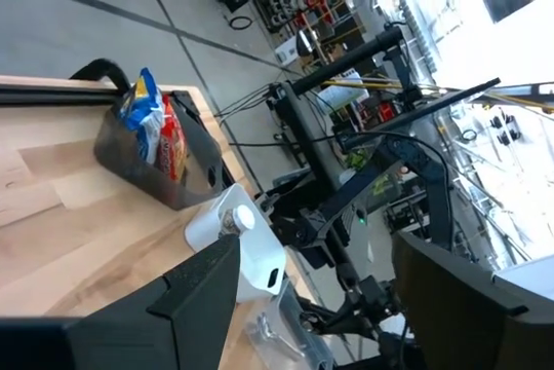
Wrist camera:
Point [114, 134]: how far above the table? 0.034 m
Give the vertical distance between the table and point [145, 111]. 0.097 m
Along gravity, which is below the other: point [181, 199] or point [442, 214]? point [181, 199]
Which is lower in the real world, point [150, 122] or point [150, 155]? point [150, 155]
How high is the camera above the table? 0.365 m
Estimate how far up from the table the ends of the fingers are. 0.331 m
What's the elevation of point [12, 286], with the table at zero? 0.000 m
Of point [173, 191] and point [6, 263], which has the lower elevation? point [6, 263]
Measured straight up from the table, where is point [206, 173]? 0.050 m
